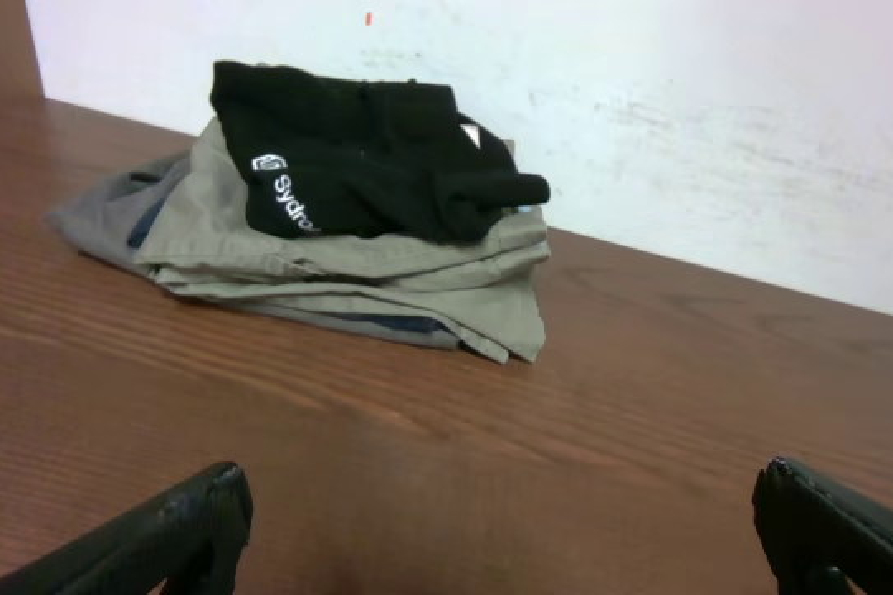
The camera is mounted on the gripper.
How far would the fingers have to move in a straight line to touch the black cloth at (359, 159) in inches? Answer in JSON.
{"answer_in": 12.9}

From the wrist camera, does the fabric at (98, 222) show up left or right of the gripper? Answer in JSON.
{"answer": "left"}

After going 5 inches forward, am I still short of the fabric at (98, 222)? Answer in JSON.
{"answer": true}

